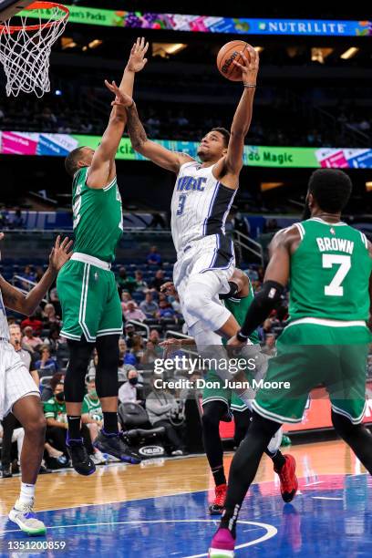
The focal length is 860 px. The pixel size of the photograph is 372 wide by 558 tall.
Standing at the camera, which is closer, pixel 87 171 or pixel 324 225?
pixel 324 225

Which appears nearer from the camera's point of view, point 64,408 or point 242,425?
point 242,425

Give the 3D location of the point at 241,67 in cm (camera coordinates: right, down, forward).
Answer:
(44, -170, 690)

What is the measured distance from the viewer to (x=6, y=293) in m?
7.52

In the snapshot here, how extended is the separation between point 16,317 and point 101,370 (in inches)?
578

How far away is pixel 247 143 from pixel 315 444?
66.0ft

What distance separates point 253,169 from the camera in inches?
1620

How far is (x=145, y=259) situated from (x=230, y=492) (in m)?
23.4

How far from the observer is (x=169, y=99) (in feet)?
129

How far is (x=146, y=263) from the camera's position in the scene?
2838 cm

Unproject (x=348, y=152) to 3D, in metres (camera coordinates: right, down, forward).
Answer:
(6.59, -5.11, 34.78)

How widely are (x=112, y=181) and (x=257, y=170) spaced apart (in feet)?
115

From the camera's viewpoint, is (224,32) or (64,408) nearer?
(64,408)

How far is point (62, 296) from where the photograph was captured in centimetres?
741

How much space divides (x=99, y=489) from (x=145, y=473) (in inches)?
66.6

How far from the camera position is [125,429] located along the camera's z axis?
45.6ft

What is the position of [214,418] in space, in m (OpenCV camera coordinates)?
(0.27, 1.32, 8.17)

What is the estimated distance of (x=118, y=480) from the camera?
11.5 meters

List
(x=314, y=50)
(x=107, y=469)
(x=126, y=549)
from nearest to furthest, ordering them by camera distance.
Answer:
1. (x=126, y=549)
2. (x=107, y=469)
3. (x=314, y=50)

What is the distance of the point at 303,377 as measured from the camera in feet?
18.1

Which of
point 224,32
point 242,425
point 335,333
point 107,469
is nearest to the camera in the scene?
point 335,333

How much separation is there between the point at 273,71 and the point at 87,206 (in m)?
34.3

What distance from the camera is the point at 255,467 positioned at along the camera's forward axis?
5570mm
